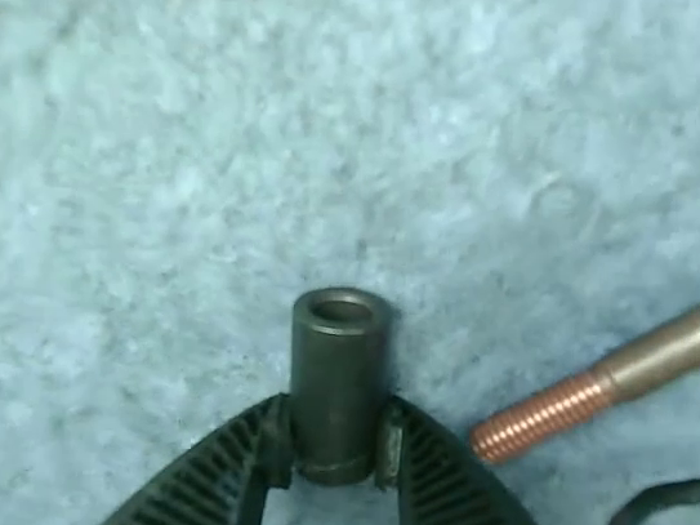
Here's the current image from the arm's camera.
Q: How long is the dark cylindrical sleeve in actual size? A rough figure will do.
A: Probably 4 cm.
Q: What does the dark cylindrical sleeve measure across? A rough figure will do.
A: About 2 cm, judging by the image.
Q: Using depth, how far is the copper-coloured bolt at column 603, row 385 from the dark cylindrical sleeve at column 339, row 377? A rough figure will do.
A: They're about 5 cm apart.
Q: please estimate depth for the dark cylindrical sleeve
A rough figure will do.
A: It's roughly 10 cm from the lens.
